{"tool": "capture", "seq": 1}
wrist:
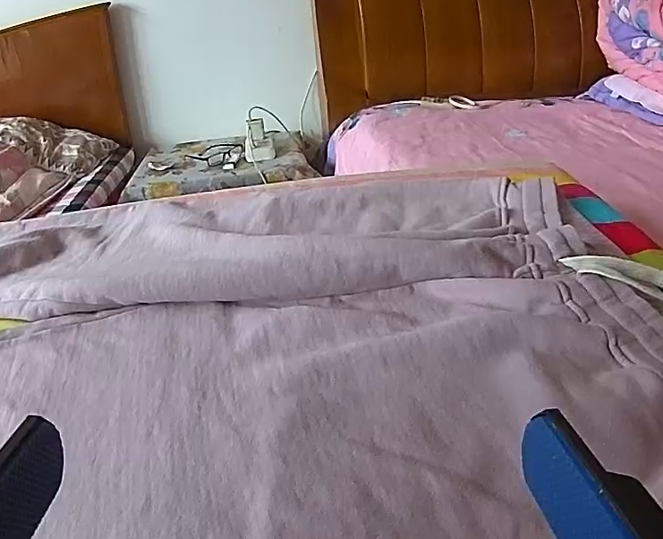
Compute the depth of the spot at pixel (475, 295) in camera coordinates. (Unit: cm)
39.3 centimeters
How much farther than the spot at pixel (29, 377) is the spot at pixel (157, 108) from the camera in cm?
130.1 centimeters
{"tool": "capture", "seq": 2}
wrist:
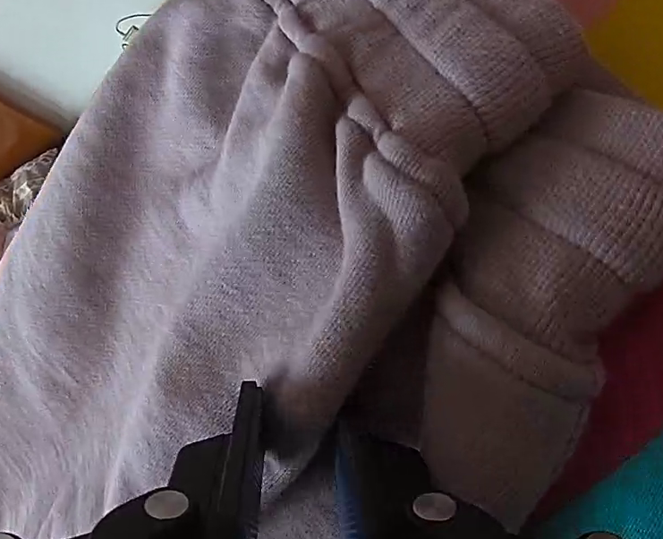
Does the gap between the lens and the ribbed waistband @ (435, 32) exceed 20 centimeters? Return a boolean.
False
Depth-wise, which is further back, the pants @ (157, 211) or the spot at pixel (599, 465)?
The pants @ (157, 211)
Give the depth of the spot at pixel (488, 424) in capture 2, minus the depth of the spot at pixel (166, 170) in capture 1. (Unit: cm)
-137.1 centimeters
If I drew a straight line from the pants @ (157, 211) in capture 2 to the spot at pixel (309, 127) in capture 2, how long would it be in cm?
6.5 centimeters
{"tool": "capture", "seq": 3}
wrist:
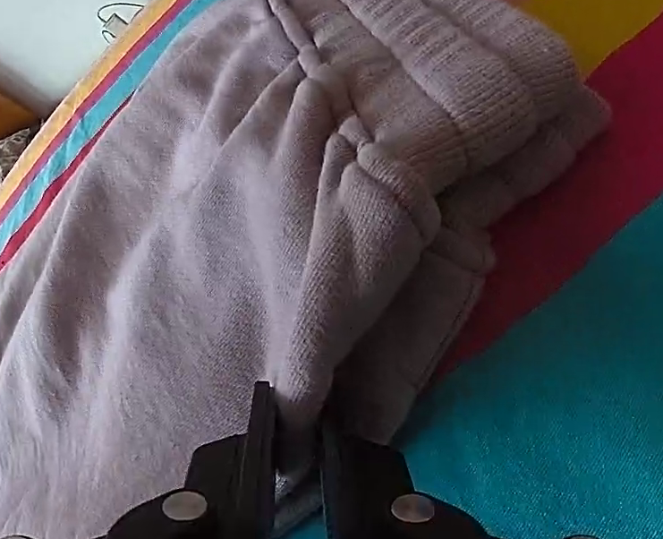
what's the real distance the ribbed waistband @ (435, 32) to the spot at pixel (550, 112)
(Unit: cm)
4.0 centimeters
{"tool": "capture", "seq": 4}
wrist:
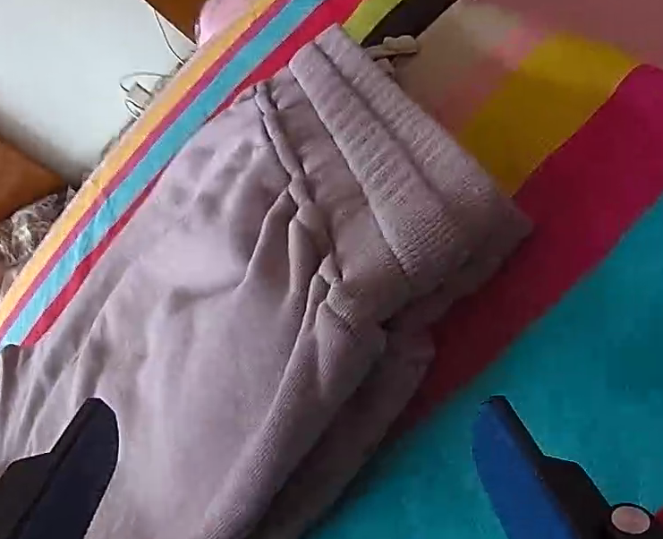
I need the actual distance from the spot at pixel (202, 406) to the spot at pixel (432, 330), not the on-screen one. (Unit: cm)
9.2 centimeters
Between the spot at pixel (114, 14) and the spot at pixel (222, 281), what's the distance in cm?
155.0 centimeters
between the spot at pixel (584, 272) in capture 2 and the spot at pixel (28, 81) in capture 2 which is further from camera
The spot at pixel (28, 81) in capture 2
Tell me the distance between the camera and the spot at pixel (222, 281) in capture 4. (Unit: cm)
23.8 centimeters
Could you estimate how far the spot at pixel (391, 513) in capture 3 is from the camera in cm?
7.7 centimeters
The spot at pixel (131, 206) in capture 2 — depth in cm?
17.1 centimeters
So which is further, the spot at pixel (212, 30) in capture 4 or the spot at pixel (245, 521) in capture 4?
The spot at pixel (212, 30) in capture 4
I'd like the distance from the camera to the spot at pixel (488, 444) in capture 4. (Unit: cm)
10.5 centimeters
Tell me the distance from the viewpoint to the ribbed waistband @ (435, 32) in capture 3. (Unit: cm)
14.0 centimeters
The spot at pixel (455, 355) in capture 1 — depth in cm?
34.4 centimeters
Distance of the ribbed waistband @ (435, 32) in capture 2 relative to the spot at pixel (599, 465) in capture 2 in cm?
9.9 centimeters
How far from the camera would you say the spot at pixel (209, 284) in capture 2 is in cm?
13.2 centimeters
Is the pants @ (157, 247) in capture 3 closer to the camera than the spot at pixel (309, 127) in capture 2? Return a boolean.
False
